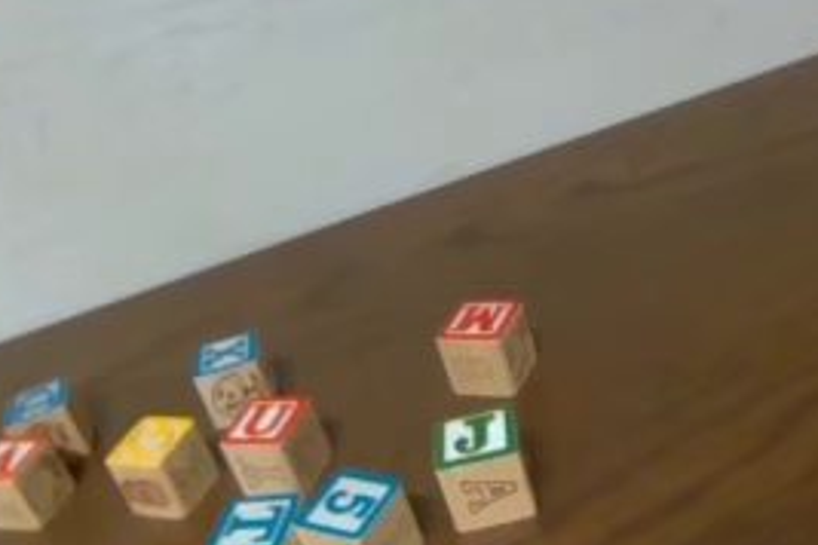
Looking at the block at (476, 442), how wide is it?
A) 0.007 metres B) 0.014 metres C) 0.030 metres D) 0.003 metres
C
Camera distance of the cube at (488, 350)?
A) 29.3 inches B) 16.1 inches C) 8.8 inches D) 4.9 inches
B
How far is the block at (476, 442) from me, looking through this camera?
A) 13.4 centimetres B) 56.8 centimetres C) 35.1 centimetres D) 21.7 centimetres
C
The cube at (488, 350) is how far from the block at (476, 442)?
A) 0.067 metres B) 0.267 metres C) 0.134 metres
A
